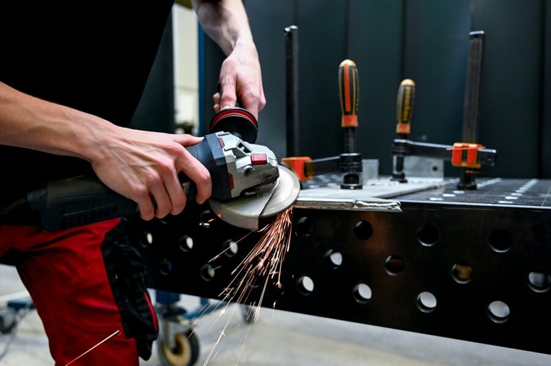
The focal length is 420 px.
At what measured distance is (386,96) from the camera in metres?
2.29

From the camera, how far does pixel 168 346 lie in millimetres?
1438

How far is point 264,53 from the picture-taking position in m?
2.46

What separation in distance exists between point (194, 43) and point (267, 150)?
15.9ft

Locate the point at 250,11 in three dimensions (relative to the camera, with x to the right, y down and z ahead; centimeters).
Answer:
(-14, -100, 246)

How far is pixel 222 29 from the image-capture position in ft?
3.82

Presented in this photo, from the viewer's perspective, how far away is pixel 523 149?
6.49 feet

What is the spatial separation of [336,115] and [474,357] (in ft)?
4.62

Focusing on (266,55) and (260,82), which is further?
(266,55)

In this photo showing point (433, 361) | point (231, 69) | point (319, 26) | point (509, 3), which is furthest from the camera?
point (319, 26)

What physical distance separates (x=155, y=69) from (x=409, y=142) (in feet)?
6.35

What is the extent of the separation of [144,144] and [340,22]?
1.98 m

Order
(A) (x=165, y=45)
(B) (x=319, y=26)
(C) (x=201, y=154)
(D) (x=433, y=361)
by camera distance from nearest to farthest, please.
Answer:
(C) (x=201, y=154)
(D) (x=433, y=361)
(B) (x=319, y=26)
(A) (x=165, y=45)

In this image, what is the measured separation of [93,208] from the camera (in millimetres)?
679

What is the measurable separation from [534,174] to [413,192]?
1.21 meters

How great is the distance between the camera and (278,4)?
242 centimetres

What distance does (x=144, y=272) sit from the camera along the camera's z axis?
1.04m

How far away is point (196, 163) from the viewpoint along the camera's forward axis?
2.32 ft

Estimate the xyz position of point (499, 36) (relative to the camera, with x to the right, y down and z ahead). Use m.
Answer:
(1.05, -0.69, 1.98)

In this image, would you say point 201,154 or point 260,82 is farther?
point 260,82

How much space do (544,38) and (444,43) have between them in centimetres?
43

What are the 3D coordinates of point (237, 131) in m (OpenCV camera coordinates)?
(-0.08, -0.11, 0.86)

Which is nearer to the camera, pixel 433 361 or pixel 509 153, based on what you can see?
pixel 433 361
